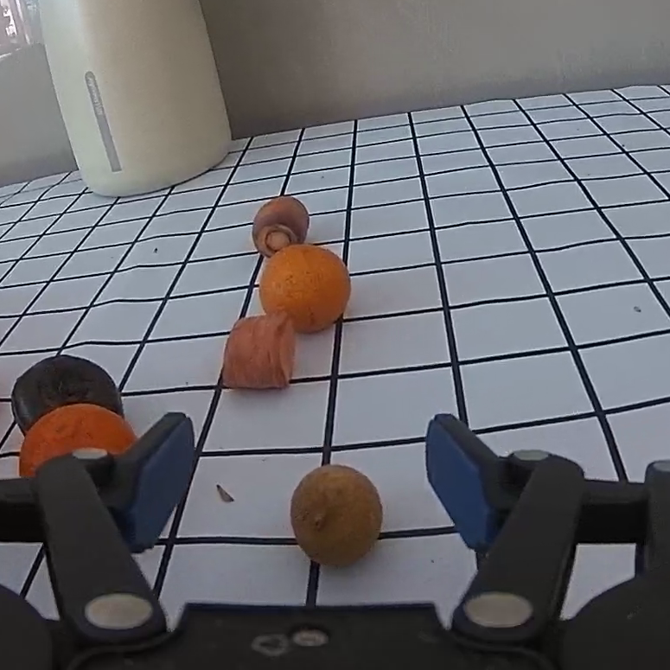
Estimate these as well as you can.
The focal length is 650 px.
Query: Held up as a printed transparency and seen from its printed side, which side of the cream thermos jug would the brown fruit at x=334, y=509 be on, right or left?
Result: Right.
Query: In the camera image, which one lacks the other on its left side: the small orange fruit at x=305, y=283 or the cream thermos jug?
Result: The cream thermos jug.
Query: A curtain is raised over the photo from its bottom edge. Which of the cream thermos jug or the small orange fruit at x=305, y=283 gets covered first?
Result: The small orange fruit.
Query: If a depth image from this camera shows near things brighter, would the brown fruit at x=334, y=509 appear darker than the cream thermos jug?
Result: No.
